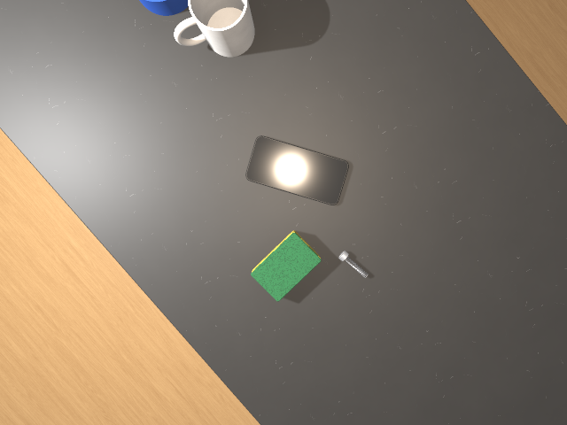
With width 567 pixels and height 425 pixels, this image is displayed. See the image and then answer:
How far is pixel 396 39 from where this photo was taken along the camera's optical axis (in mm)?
623

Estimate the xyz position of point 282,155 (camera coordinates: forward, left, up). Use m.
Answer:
(0.630, 0.002, 0.087)

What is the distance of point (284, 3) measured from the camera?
0.623m

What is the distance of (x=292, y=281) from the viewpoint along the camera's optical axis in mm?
618

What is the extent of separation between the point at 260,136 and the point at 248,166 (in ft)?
0.158

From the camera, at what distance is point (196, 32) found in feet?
2.062

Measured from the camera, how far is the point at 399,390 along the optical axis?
0.660 meters

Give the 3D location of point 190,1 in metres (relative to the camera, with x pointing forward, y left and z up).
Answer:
(0.524, 0.117, 0.268)

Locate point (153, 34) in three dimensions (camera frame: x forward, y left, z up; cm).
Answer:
(63.0, 19.8, 27.2)

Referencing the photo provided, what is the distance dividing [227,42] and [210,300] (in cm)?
38.6

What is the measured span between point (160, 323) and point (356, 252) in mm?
992

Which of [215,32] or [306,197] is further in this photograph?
[306,197]

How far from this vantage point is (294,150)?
0.629 meters

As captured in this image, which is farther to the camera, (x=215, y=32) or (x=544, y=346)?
(x=544, y=346)

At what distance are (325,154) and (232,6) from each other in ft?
0.856

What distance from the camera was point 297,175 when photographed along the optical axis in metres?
0.632

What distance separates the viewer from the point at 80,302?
4.652 ft

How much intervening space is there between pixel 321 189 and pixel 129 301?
103.3 centimetres

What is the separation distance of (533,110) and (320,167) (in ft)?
1.100

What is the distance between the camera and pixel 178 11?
623 mm
